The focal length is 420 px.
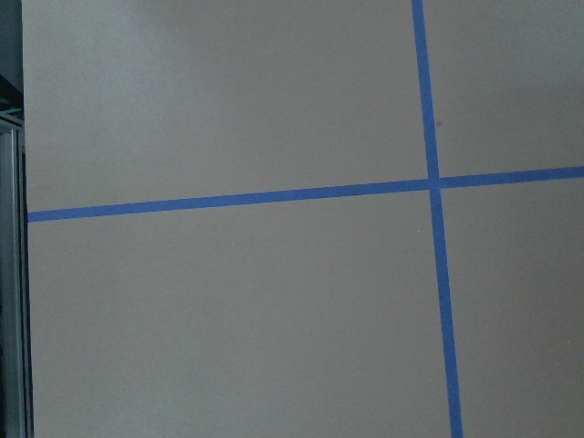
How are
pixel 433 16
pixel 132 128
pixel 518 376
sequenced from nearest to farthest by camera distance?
pixel 518 376, pixel 433 16, pixel 132 128

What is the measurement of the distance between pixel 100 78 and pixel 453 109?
351mm

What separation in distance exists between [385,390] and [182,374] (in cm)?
19.2

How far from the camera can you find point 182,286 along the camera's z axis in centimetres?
41.2

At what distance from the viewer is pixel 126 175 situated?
0.425 metres

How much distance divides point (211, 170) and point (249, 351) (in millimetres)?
179

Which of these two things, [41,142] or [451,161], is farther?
[41,142]

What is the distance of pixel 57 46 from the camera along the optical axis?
441mm

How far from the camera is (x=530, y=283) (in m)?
0.377

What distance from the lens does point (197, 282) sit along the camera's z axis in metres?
0.411

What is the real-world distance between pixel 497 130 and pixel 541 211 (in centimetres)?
8.3

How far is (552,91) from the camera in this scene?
0.383 metres

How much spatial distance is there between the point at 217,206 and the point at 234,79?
0.126 metres

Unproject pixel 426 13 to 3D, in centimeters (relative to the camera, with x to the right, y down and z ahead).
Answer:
(12.7, -19.7, 40.0)

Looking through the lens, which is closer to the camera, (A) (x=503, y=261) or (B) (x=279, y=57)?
(A) (x=503, y=261)

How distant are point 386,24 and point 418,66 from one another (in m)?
0.051

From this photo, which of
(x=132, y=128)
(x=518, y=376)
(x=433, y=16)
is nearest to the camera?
(x=518, y=376)

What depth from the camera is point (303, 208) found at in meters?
0.403

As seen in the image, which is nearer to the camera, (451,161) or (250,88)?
(451,161)

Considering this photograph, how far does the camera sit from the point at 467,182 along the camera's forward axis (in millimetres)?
388

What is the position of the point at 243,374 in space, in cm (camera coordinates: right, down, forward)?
(-4.6, 14.6, 40.1)

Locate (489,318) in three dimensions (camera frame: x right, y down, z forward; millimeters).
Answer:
(177, 87, 379)

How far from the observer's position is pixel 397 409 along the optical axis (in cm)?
38.4
